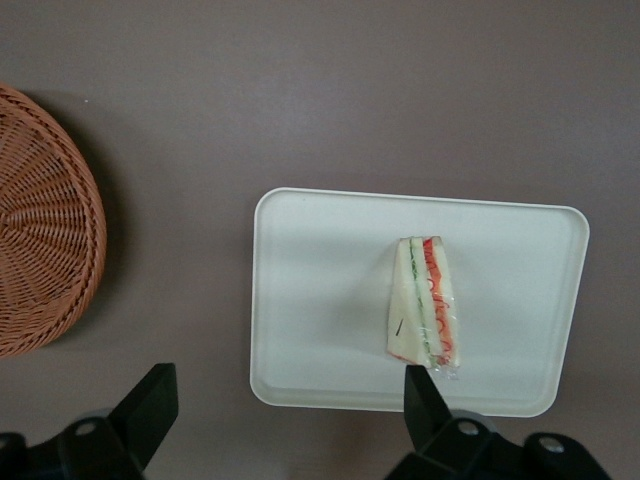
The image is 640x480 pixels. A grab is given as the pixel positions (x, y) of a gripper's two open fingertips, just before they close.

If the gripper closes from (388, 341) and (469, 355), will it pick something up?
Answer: Yes

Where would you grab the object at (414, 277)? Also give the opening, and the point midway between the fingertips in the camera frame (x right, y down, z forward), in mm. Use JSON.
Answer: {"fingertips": [[400, 365], [469, 308]], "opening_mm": 89, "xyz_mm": [111, 92, 384]}

